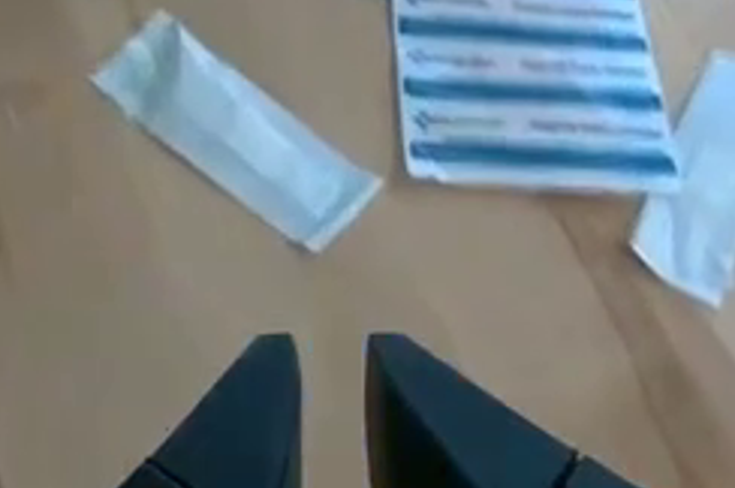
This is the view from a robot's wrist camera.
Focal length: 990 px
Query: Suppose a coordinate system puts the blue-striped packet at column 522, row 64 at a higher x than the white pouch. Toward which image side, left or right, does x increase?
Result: right
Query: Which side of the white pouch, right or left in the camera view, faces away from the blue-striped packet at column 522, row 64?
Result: left
